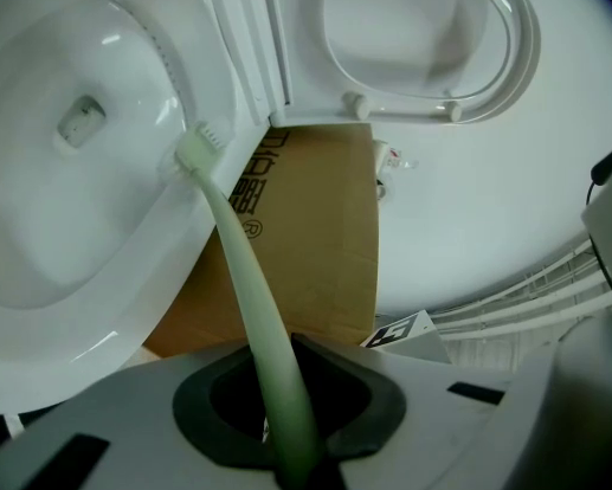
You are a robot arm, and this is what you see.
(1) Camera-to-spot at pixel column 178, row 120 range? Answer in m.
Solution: The spot at pixel column 178, row 120 sits about 0.234m away.
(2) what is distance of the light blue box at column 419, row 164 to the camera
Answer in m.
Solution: I can't spot any light blue box.
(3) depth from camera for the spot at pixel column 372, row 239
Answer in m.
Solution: Its depth is about 0.265m.
